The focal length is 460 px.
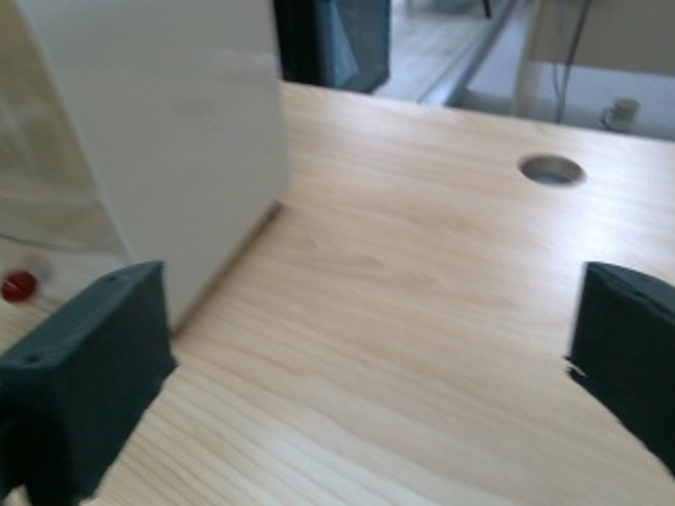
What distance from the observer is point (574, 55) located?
135.0 cm

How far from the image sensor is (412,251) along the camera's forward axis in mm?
312

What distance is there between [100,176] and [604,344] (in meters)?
0.189

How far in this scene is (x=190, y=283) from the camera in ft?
0.863

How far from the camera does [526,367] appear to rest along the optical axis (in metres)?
0.239

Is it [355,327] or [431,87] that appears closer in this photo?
[355,327]

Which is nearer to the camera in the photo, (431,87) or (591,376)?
(591,376)

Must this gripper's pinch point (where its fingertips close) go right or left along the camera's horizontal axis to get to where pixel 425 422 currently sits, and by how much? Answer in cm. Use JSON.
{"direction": "right", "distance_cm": 3.4}

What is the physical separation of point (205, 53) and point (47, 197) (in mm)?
104

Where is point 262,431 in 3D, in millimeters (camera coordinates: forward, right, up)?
(221, -36, -86)

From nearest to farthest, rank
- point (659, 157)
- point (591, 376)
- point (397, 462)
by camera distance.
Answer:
point (591, 376)
point (397, 462)
point (659, 157)

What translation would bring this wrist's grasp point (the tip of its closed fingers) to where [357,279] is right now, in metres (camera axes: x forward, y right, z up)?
(0.183, 0.005, -0.011)

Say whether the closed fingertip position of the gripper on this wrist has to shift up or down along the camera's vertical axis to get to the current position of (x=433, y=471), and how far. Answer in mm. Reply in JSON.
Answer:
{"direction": "down", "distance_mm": 90}

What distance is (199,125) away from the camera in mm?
239

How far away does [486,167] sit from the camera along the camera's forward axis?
38.6 centimetres

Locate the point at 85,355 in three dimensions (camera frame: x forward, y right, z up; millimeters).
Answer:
(64, -36, -14)

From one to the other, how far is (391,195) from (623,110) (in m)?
1.801

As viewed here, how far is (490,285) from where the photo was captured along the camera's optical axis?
0.285 m

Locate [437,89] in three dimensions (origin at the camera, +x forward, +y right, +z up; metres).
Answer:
(2.045, 0.446, 0.729)

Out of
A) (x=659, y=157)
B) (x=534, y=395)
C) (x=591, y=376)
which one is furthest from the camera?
(x=659, y=157)

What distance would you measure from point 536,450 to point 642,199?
232 millimetres

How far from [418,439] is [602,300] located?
151mm

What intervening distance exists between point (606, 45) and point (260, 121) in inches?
54.69

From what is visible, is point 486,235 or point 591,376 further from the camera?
point 486,235

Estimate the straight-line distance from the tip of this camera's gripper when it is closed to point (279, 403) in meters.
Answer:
0.143

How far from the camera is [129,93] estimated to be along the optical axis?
7.65 inches

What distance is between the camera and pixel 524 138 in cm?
42.0
